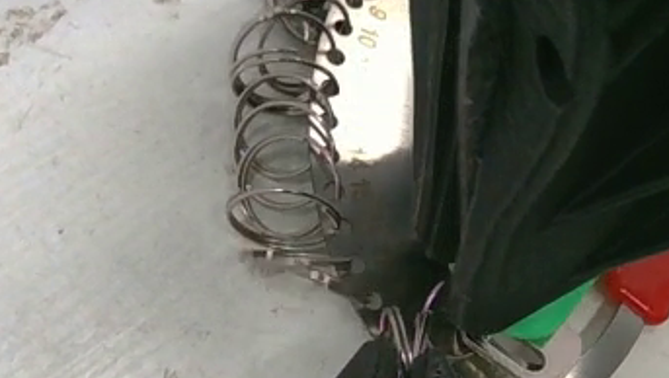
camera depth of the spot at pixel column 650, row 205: 13 cm
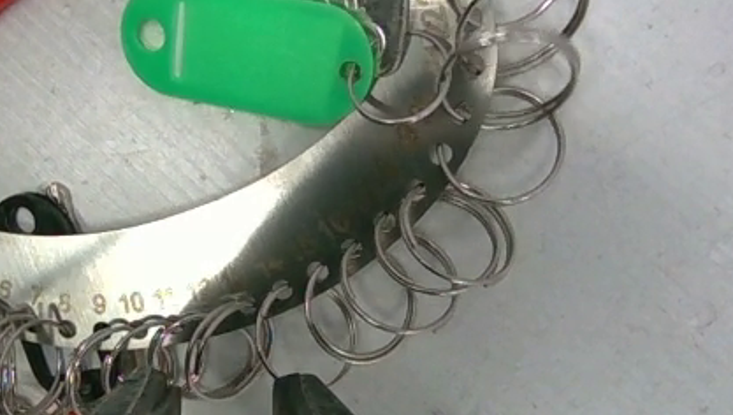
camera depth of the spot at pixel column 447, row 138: 15 cm
